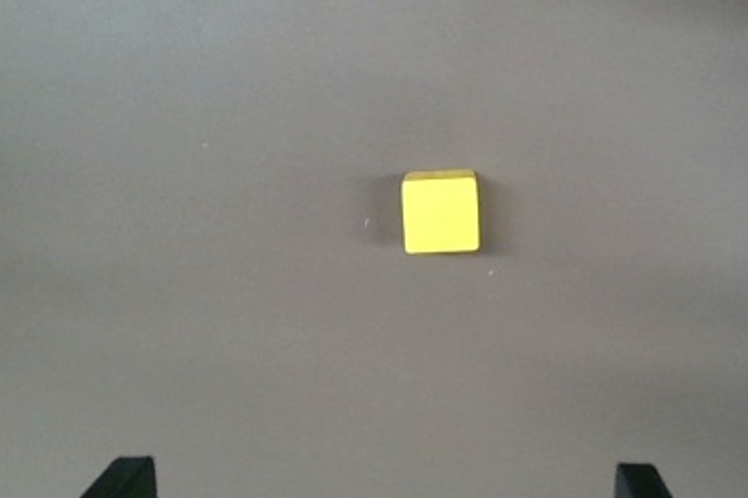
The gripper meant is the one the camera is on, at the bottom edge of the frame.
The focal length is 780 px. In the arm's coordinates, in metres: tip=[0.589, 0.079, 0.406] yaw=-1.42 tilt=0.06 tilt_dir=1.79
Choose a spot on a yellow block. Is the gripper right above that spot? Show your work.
Yellow block: at (442, 200)
Spot straight below the gripper: (456, 223)
Offset right in the image ≈ -0.010 m
Offset up in the image ≈ 0.015 m
Image right, in the arm's axes = (cos(yaw), sin(yaw)) = (cos(-1.42), sin(-1.42)) = (0.150, -0.989)
Image up, in the arm's axes = (-sin(yaw), cos(yaw)) = (0.989, 0.150)
Move = offset right · image right + offset up · image up = -0.010 · (0.150, -0.989) + 0.015 · (0.989, 0.150) = (0.013, 0.012) m
Target = tip + move = (0.589, 0.079) + (0.013, 0.012) = (0.602, 0.091) m
Length of the move = √(0.013² + 0.012²) = 0.018 m
Lined up (within 0.02 m)? 0.018 < 0.02, so yes
